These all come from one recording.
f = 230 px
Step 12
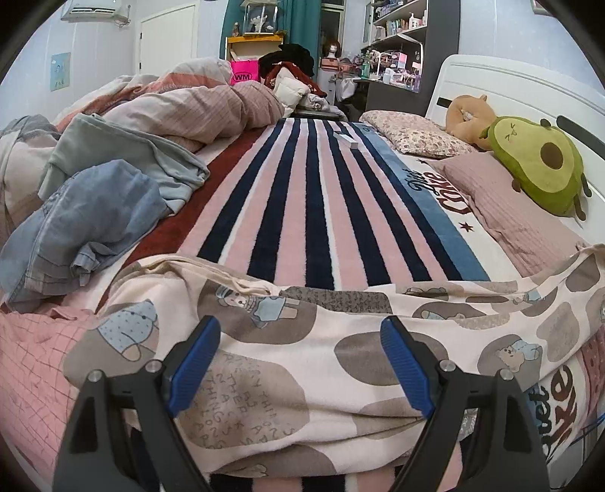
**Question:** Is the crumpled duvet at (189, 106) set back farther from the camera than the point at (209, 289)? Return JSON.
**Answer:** {"result": true}

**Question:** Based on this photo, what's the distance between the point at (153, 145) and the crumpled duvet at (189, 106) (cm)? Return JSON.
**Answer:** {"result_cm": 23.9}

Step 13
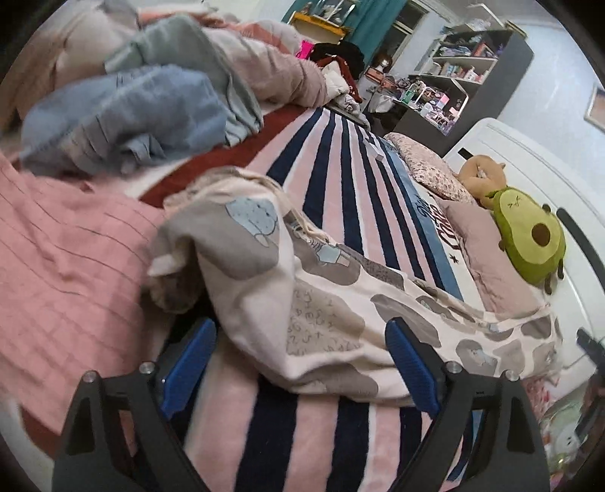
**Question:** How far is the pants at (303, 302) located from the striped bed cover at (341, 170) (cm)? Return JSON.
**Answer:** {"result_cm": 40.8}

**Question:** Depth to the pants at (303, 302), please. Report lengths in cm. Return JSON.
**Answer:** {"result_cm": 17.9}

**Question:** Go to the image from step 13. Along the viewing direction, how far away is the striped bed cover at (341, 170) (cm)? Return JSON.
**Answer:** {"result_cm": 50.4}

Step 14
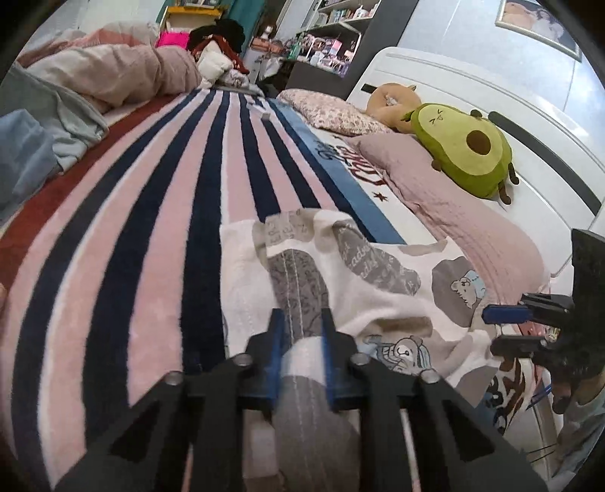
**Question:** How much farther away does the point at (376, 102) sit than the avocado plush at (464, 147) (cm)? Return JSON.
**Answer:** {"result_cm": 40.2}

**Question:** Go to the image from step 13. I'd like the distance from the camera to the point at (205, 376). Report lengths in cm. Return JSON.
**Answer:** {"result_cm": 13.4}

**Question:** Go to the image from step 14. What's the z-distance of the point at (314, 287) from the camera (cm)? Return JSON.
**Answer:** {"result_cm": 13.6}

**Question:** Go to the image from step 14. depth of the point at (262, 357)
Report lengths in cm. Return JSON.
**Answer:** {"result_cm": 8.4}

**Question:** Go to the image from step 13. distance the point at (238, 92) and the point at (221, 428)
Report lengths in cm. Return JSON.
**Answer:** {"result_cm": 50.2}

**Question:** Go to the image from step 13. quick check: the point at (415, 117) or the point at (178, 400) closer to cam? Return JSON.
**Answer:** {"result": "point at (178, 400)"}

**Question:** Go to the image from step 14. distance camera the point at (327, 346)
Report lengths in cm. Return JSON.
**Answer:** {"result_cm": 9.2}

